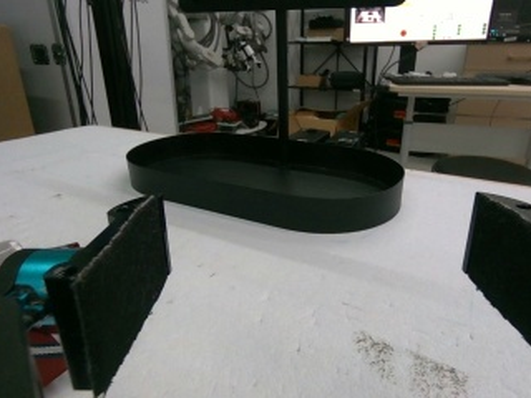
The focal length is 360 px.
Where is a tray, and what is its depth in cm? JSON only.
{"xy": [287, 184], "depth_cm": 37.6}
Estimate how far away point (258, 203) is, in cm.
29.2
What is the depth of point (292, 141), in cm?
42.8
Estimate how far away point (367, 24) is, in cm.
164.5
